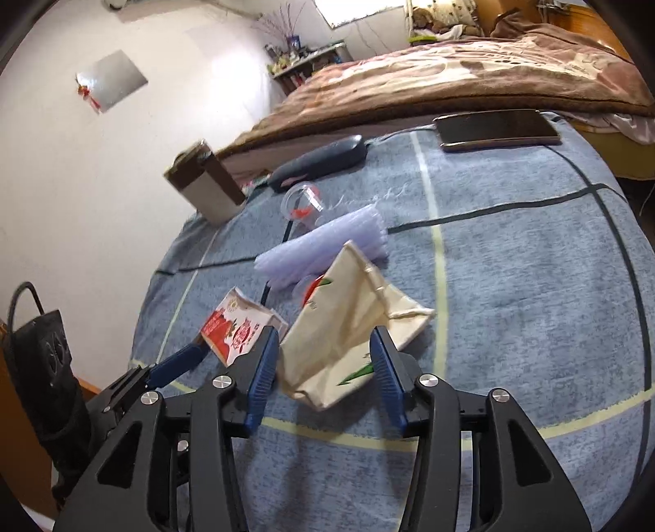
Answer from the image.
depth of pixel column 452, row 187 around 19.3 cm
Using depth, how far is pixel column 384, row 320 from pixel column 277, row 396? around 9.2 cm
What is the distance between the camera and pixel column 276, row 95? around 194.0 cm
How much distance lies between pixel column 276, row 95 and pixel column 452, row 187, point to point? around 242.2 cm
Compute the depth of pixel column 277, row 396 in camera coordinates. around 16.0 cm
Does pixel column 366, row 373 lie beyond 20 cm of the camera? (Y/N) N
